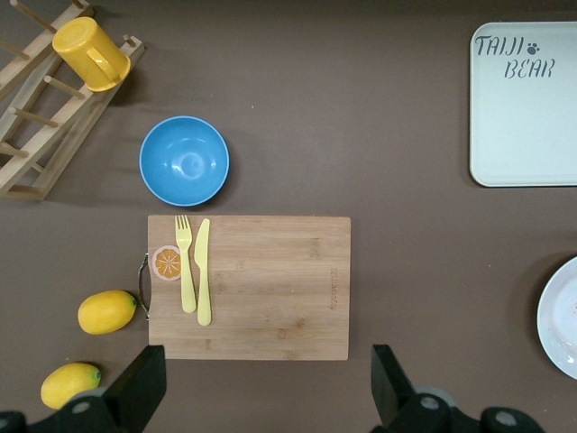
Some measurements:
Does dragging the orange at x=167, y=256 leftward take it away from the middle of the image?
=> yes
If a list named the plate at x=185, y=161 as the bulky one and the orange at x=167, y=256 as the compact one, would the list contain an error?
=> no
If a short strip of tape had to go all the way around its width, which is it more likely to reach around, the plate at x=185, y=161 or the orange at x=167, y=256?
=> the orange
